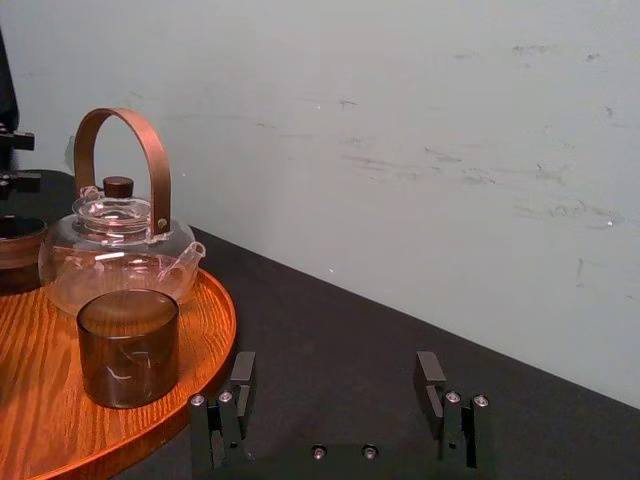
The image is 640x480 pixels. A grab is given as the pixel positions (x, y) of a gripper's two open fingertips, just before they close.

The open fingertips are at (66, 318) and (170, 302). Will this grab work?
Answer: No

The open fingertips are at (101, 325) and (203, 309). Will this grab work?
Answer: No

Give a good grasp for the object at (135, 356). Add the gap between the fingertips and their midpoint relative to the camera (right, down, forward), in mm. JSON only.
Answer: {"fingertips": [[60, 355], [193, 339]], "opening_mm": 88, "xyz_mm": [-139, 74, 285]}

